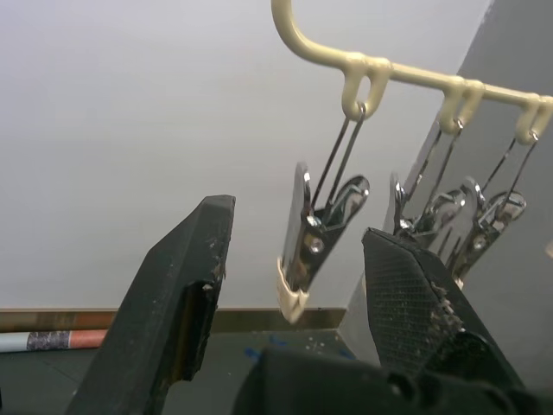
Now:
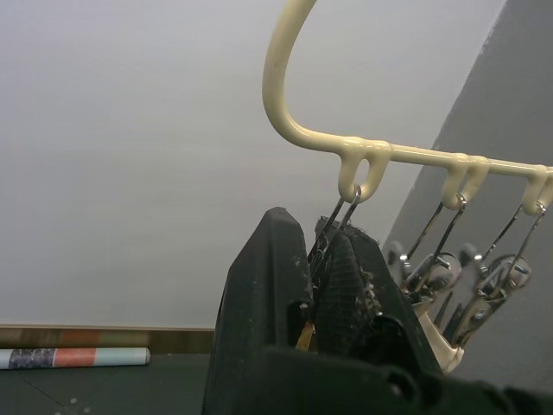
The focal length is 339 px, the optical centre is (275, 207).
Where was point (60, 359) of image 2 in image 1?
[76, 340]
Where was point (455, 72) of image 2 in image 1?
[456, 42]
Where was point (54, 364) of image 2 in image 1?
[69, 345]
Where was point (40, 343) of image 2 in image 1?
[55, 326]
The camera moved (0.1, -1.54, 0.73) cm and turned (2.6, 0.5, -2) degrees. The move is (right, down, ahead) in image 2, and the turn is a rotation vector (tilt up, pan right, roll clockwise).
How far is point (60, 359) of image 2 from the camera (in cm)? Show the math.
Match in image 1: (76, 340)
Lens distortion: small
Corrected for the turn = (76, 340) rotated by (-2.6, -0.5, 2) degrees = (63, 352)
Disparity in y = 352 - 359 = -7 px, too small to triangulate
Depth by eye ≈ 82.1 cm
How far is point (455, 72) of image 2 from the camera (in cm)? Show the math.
Match in image 1: (456, 42)
Lens distortion: small
Corrected for the turn = (456, 42) rotated by (-2.6, -0.5, 2) degrees = (454, 67)
Disparity in y = 67 - 72 = -5 px, too small to triangulate
Depth by eye ≈ 77.8 cm
